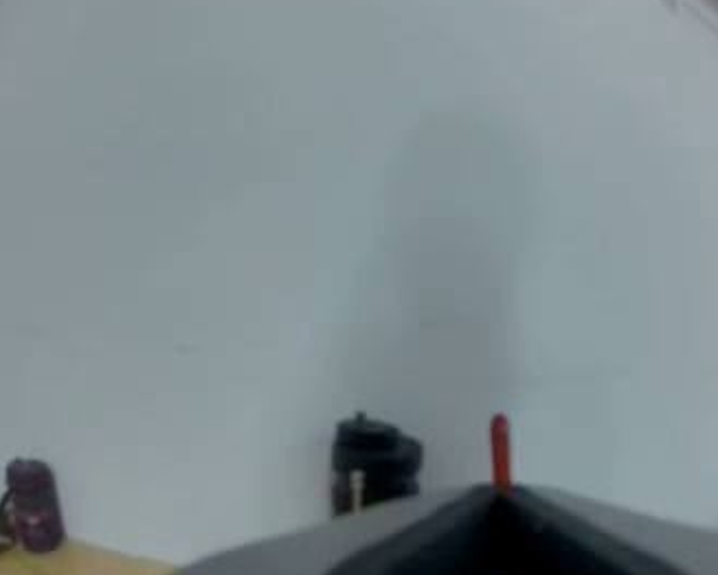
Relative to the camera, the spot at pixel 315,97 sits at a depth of 41.2 cm.
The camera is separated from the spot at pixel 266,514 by 32.9 cm.
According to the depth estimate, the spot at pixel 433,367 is 35.5 cm from the camera.
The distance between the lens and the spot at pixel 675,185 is 41.0 cm.
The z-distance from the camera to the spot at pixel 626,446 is 33.0 cm.
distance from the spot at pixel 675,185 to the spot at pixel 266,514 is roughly 80.5 cm
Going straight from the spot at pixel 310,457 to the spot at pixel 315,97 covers 41.7 cm.
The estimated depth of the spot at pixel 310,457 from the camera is 33.9 cm.
